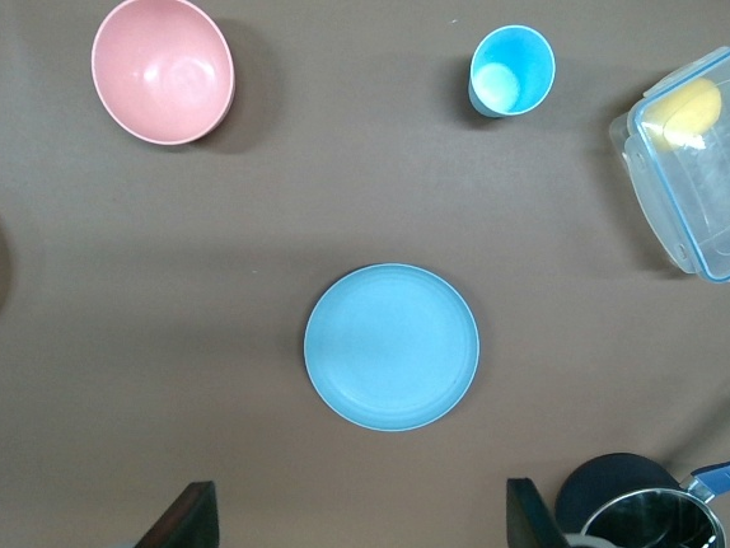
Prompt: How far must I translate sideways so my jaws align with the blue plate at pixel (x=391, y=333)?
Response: Right: 9 mm

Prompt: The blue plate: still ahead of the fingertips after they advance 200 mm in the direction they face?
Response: Yep

